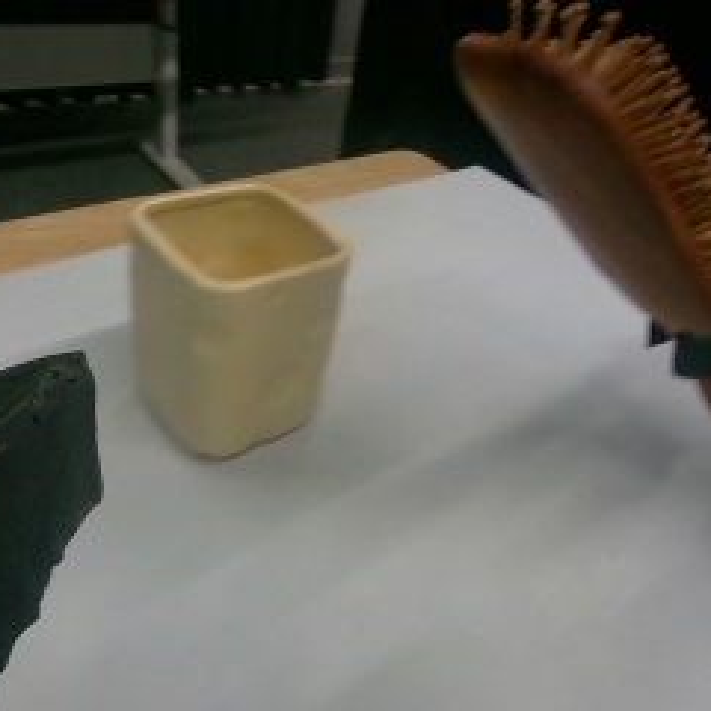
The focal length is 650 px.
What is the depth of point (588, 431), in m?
0.40
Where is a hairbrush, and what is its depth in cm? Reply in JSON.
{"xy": [582, 96], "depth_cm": 18.1}
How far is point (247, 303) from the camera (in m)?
0.27
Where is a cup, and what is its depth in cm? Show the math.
Location: (235, 259)
Edge pixels: (239, 185), (239, 451)
Size in the image = 451 - 185 = 266 px
Actual size: about 13.6 cm
Distance = focal length * actual size / size in the image = 650 * 13.6 / 266 = 33.2 cm
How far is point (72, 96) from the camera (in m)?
2.06
